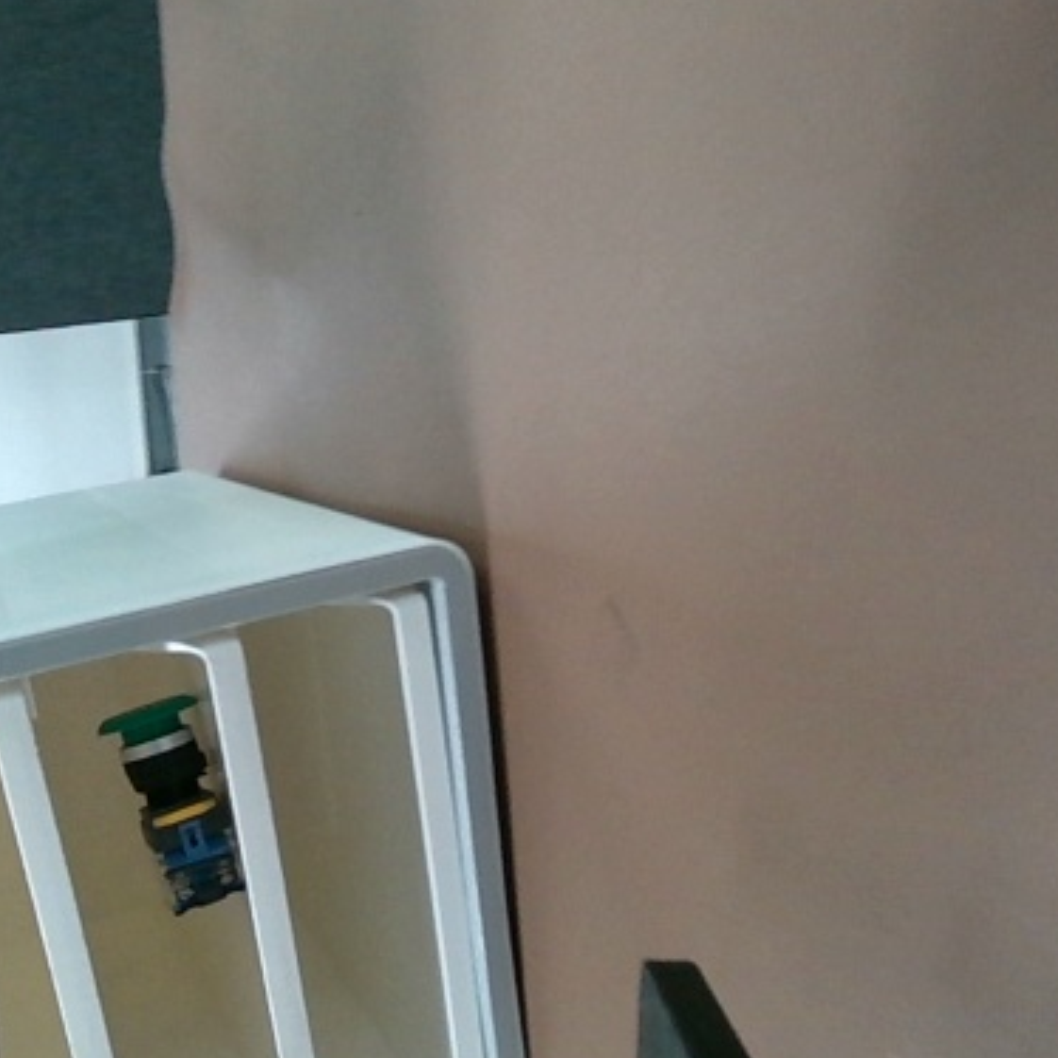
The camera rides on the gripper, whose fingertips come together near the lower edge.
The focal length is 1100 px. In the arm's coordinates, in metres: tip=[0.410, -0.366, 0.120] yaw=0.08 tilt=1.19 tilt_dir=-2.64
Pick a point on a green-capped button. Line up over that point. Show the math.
Green-capped button: at (154, 731)
Going straight down, the gripper lands at: (939, 797)
Gap right in the image ≈ -0.242 m
Gap up in the image ≈ -0.100 m, after correcting for the viewing angle (in raw pixels, the point is above the landing spot)
Image right, in the arm's axes = (cos(yaw), sin(yaw)) = (cos(0.08), sin(0.08)) = (0.997, 0.080)
Image up, in the arm's axes = (-sin(yaw), cos(yaw)) = (-0.080, 0.997)
Move = gap right × image right + gap up × image up = -0.242 × (0.997, 0.080) + (-0.100) × (-0.080, 0.997) = (-0.233, -0.119) m
Goal = tip + move = (0.410, -0.366) + (-0.233, -0.119) = (0.177, -0.485) m
Length of the move = √((-0.233)² + (-0.119)²) = 0.262 m
Lined up already (within 0.02 m)? 0.262 ≥ 0.02, so no
